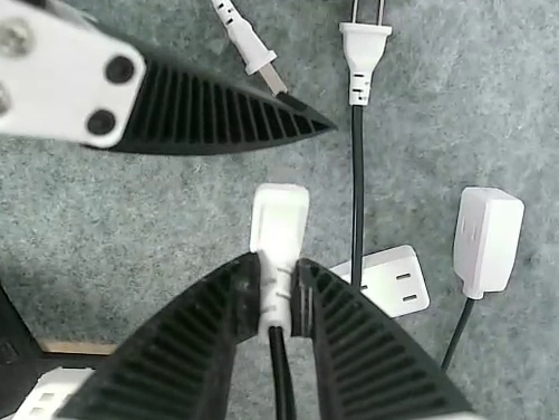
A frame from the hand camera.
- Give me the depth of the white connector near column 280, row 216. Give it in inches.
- Around 5.3 inches
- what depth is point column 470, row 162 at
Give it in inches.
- Around 10.2 inches
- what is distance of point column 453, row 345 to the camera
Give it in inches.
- Around 10.9 inches
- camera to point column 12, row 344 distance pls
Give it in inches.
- Around 10.1 inches
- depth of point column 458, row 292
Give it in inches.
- Around 10.8 inches
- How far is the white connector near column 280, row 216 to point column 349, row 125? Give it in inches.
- Around 5.0 inches
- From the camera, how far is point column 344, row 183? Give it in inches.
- Around 10.1 inches
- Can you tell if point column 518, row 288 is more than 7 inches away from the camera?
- Yes
